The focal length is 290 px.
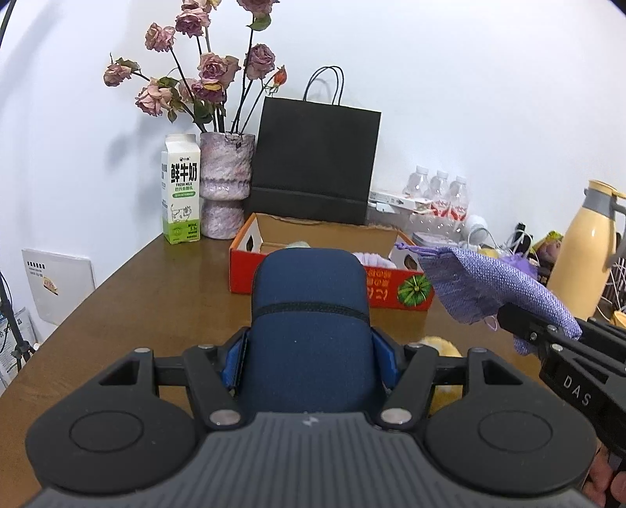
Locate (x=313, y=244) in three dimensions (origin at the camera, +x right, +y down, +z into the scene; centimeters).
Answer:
(0.5, -3.5, 64.4)

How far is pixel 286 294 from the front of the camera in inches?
5.69

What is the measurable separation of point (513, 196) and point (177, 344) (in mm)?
948

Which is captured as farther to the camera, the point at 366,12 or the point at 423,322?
the point at 366,12

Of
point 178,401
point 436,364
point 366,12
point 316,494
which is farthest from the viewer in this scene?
point 366,12

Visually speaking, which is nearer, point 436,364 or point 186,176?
point 436,364

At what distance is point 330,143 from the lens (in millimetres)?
577

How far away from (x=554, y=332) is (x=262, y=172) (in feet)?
1.906

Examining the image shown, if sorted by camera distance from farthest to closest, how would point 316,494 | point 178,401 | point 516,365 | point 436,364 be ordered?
point 516,365 > point 178,401 > point 436,364 > point 316,494

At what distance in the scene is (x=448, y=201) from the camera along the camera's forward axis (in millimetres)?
703

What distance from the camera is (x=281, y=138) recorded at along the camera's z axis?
0.572 m

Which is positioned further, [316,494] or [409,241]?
[409,241]

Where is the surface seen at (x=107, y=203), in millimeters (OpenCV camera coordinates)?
(-608, -171, 700)

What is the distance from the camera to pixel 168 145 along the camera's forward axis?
514mm

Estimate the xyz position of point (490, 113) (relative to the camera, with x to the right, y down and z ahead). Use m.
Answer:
(0.515, -0.424, 0.643)

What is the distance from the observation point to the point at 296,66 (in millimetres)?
600

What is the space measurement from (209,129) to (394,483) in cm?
67.2

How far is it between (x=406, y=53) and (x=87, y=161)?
951mm

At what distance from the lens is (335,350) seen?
12.0 cm

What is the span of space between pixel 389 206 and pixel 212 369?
59.9 cm

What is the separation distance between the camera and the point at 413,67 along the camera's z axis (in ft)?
1.973

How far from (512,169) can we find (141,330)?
0.986 meters

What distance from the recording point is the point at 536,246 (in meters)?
0.747
